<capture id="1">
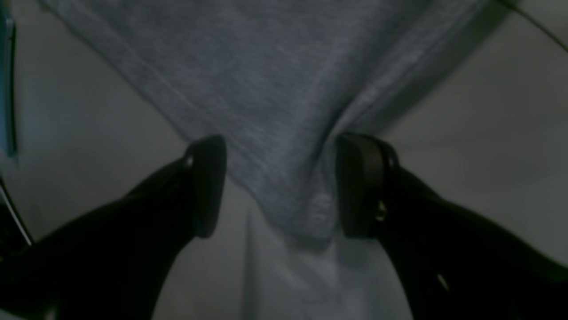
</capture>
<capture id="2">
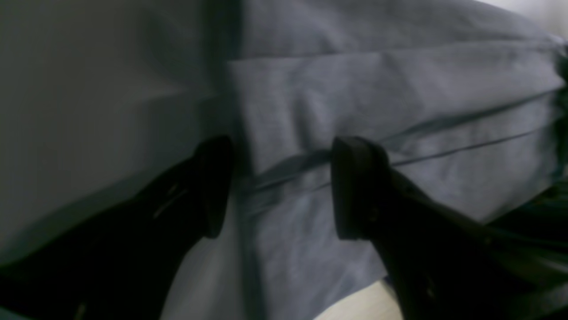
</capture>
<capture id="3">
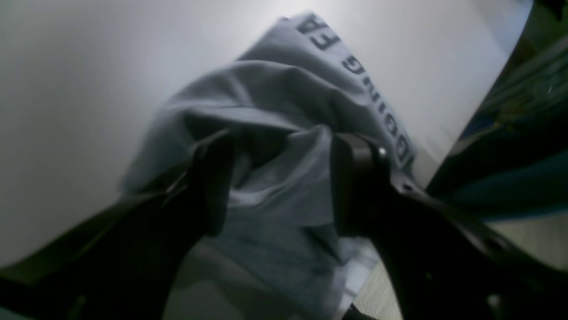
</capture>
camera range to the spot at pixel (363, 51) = 29.6 cm
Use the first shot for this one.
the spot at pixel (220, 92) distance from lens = 16.8 cm
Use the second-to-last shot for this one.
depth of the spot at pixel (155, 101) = 11.0 cm
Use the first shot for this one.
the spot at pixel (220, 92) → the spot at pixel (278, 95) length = 4.3 cm
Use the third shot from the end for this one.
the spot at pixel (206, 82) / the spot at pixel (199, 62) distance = 1.6 cm
